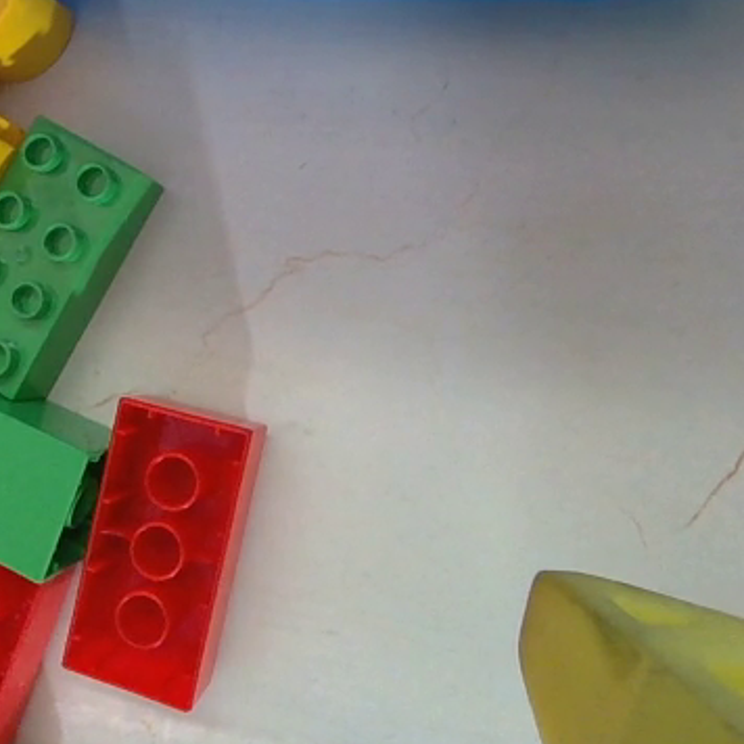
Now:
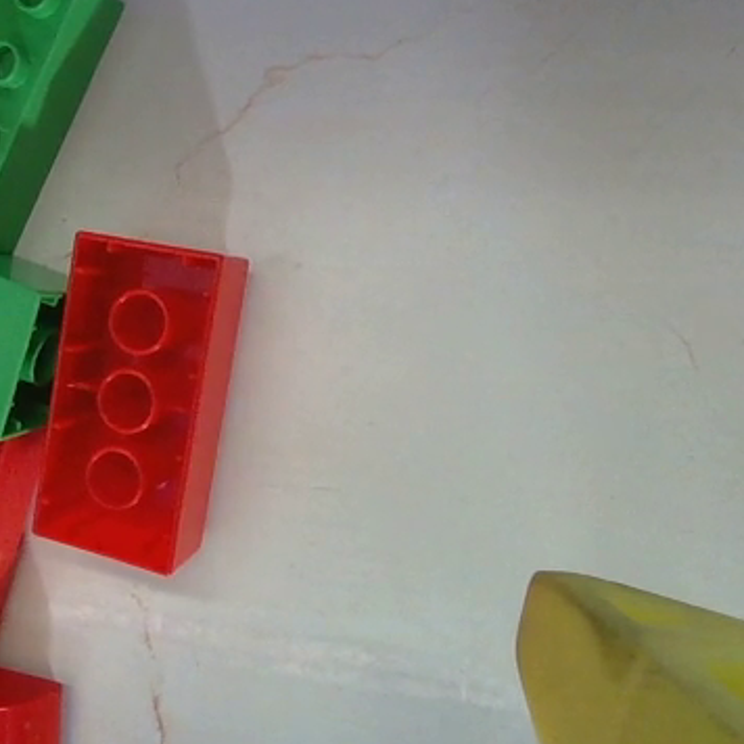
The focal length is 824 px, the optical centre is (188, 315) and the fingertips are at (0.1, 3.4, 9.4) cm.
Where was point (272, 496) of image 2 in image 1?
[279, 637]
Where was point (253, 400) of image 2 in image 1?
[263, 549]
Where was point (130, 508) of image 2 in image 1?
[155, 648]
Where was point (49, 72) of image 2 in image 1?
[98, 250]
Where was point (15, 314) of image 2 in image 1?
[63, 469]
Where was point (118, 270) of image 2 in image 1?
[155, 433]
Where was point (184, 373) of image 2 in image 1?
[211, 529]
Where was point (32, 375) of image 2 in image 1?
[70, 520]
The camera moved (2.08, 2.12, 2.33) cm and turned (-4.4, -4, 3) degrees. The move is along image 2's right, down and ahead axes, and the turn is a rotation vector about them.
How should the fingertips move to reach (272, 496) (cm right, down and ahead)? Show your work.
Same point in image 1: (279, 637)
Lens distortion: small
Without the rotation = (279, 637) rotated by (4.4, 4, -3) degrees = (350, 563)
Disparity in x = 350 - 272 = 78 px
Pixels from centre = 350 - 188 = 162 px
Depth = (focal length * move right - pixels from centre * move ahead) / disparity = (824 * 2.08 - 162 * 2.33) / 78 = (1713.92 - 377.46) / 78 = 1336.46 / 78 = 17.1 cm
Right of the camera = (x - centre x) * depth / focal length = (272 - 188) * 17.1 / 824 = 1.7 cm
Down from the camera = (y - centre y) * depth / focal length = (496 - 315) * 17.1 / 824 = 3.8 cm
Offset = (right, down, depth) - fingertips = (1.7, 3.8, 17.1) - (0.1, 3.4, 9.4) = (1.6, 0.4, 7.7) cm
Would closing now pinch that exact spot? no
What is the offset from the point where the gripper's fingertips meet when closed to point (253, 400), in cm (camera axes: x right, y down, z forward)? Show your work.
Same point in image 1: (263, 549)
Lens distortion: small
Without the rotation = (263, 549) rotated by (4.4, 4, -3) degrees = (330, 478)
Disparity in y = 478 - 400 = 78 px
Pixels from centre = 478 - 315 = 163 px
Depth = (focal length * move down - pixels from centre * move ahead) / disparity = (824 * 2.12 - 163 * 2.33) / 78 = (1746.88 - 379.79) / 78 = 1367.09 / 78 = 17.5 cm
Right of the camera = (x - centre x) * depth / focal length = (253 - 188) * 17.5 / 824 = 1.4 cm
Down from the camera = (y - centre y) * depth / focal length = (400 - 315) * 17.5 / 824 = 1.8 cm
Offset = (right, down, depth) - fingertips = (1.4, 1.8, 17.5) - (0.1, 3.4, 9.4) = (1.3, -1.6, 8.1) cm
Would closing now pinch that exact spot? no
